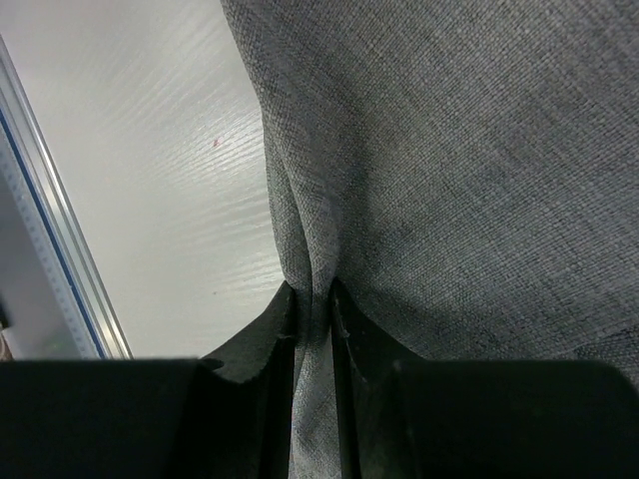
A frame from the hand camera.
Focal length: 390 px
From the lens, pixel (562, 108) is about 8.8 centimetres away.
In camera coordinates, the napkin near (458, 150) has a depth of 10.4 centimetres.
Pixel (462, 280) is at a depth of 11.2 centimetres.
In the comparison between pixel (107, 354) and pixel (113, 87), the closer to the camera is pixel (113, 87).
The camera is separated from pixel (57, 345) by 46.3 centimetres.
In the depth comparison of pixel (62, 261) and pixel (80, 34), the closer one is pixel (80, 34).
